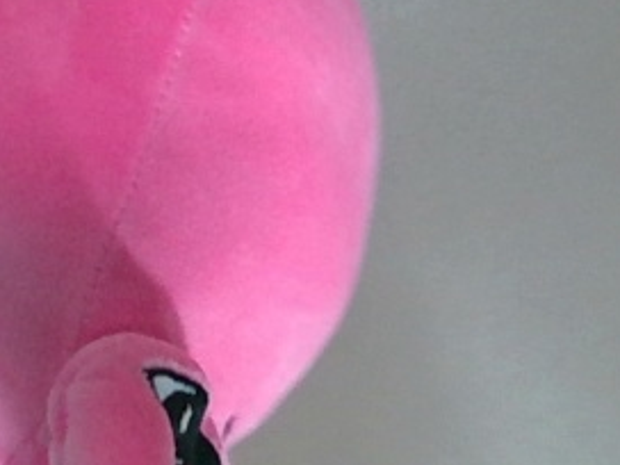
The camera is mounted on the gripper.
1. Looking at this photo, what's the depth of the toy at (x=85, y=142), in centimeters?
Roughly 17.5 centimeters from the viewpoint.
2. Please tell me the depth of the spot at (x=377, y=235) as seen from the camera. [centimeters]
The camera is 41.0 centimeters from the spot at (x=377, y=235).
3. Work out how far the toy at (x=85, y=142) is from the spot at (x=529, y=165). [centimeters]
Close to 26.8 centimeters.
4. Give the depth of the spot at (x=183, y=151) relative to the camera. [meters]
Around 0.178 meters.
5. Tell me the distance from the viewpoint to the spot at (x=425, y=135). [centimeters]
Somewhere near 38.2 centimeters.
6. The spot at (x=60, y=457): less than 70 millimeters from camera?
no
